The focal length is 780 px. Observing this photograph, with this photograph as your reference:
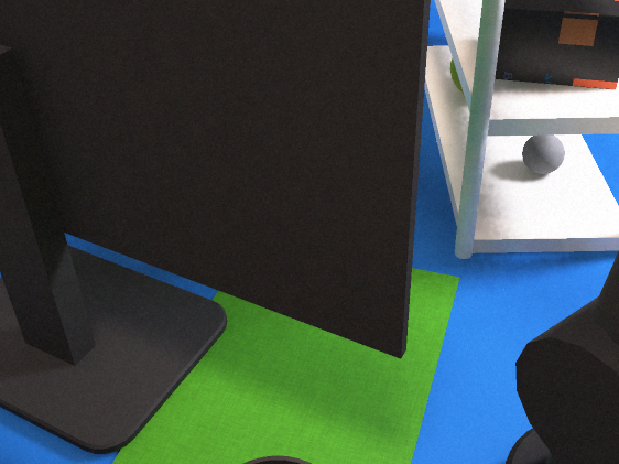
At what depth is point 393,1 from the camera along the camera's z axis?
0.337 metres

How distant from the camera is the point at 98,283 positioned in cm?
70.9

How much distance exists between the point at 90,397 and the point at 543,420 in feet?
1.131

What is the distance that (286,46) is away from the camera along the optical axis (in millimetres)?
379

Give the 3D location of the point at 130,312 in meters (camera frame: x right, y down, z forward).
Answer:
(-0.156, 0.070, 0.679)

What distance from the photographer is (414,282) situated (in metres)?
0.713

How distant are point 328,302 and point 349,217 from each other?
0.072 m

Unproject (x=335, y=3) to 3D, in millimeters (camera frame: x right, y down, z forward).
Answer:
(12, -104, 351)

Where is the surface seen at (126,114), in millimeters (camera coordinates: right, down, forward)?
(-111, -71, 466)

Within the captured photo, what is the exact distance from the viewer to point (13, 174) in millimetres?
515

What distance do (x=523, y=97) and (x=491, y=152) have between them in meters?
0.174

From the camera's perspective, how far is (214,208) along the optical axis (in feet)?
1.564

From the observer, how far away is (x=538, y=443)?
538 millimetres

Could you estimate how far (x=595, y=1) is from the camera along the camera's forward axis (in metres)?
0.669

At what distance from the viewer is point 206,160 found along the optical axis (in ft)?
1.492
